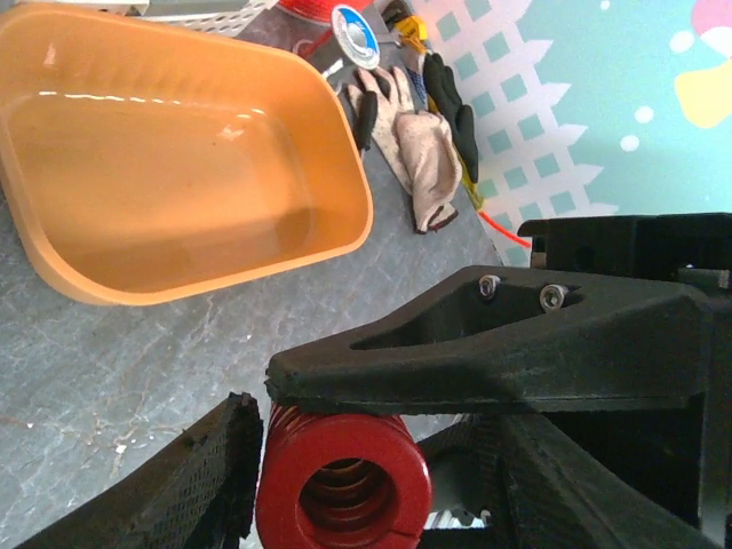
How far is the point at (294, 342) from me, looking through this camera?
About 368 mm

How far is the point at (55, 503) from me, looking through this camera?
About 233 mm

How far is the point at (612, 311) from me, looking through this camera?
About 89 mm

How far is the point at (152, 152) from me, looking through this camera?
About 316 mm

